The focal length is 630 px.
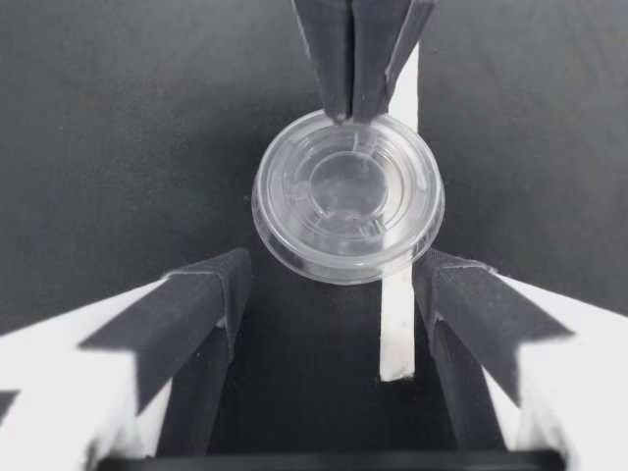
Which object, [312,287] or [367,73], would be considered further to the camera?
[312,287]

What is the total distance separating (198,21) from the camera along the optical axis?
0.205 m

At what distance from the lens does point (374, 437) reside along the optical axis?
15.6 cm

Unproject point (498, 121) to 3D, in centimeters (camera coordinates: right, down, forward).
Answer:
(5.1, -3.4, 19.2)

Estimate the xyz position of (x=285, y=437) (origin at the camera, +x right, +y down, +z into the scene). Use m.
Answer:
(-0.012, 0.051, 0.155)

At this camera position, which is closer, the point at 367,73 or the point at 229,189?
the point at 367,73

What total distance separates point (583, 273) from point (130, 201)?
0.423 feet

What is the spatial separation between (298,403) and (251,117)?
0.086m

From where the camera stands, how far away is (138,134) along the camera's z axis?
0.616ft

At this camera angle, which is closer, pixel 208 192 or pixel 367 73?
pixel 367 73

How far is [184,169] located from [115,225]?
2.5 cm

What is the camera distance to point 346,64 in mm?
124

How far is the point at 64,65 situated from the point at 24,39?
18 millimetres

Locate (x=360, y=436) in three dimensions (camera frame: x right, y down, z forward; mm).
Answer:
(7, 51, 156)

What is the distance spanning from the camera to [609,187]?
0.602 feet

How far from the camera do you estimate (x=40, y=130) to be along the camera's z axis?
18.8 centimetres

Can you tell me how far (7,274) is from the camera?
170 millimetres

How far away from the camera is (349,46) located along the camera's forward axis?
0.395 ft

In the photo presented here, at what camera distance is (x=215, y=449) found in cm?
15.4

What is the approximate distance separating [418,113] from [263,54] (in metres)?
0.053
